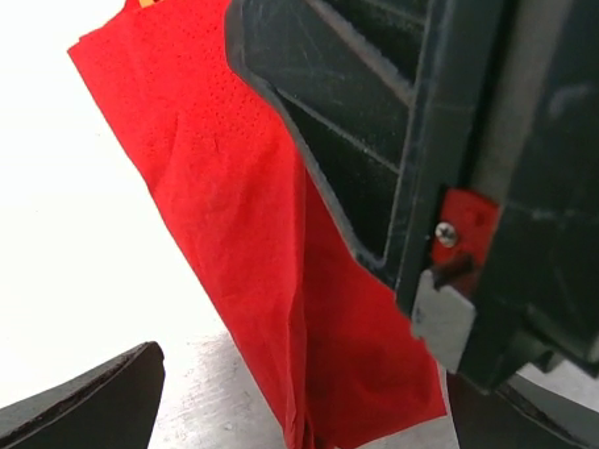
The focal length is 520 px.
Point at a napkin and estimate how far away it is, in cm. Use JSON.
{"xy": [340, 369], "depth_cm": 16.3}
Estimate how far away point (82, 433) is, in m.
0.099
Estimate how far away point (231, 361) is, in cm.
18.2
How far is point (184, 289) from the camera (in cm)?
18.2
